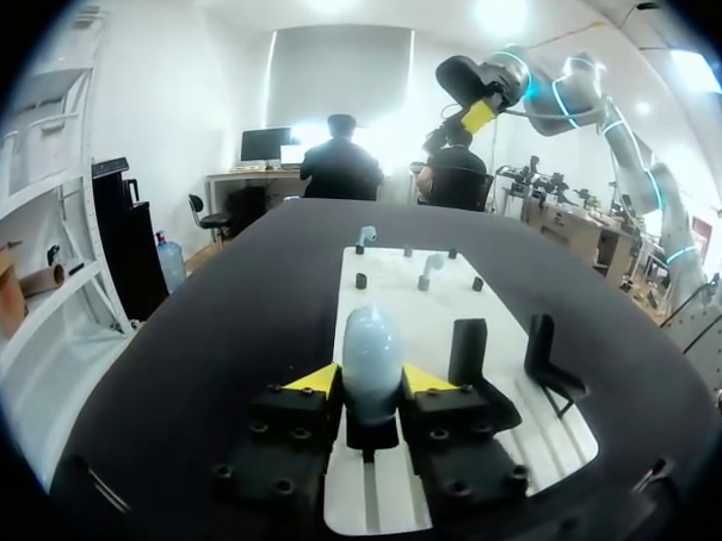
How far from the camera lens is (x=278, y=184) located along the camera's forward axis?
7.756 ft

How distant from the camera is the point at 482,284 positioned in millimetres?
232

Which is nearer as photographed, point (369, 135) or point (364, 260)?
point (364, 260)

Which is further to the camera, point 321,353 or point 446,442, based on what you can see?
point 321,353

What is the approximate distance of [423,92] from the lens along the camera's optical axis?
207.7 cm

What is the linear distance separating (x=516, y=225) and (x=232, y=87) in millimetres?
2751

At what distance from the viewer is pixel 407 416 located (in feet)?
0.27

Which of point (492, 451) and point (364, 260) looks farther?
point (364, 260)

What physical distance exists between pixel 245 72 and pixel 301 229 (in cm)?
281.9

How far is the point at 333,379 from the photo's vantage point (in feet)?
0.32

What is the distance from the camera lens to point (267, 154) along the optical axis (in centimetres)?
210.3

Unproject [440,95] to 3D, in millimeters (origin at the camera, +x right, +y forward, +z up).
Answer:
(826, 2083, 1849)

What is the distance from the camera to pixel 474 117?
220 millimetres

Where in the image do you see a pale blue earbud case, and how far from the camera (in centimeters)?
(371, 347), 8.9 centimeters

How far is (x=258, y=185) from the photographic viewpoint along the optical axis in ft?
7.78

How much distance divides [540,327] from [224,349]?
0.703 ft

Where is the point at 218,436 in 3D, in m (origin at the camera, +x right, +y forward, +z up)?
(-0.075, 0.094, -0.086)

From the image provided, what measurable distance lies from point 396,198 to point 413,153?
0.52 meters

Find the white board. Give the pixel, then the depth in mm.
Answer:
(396,300), 218 mm
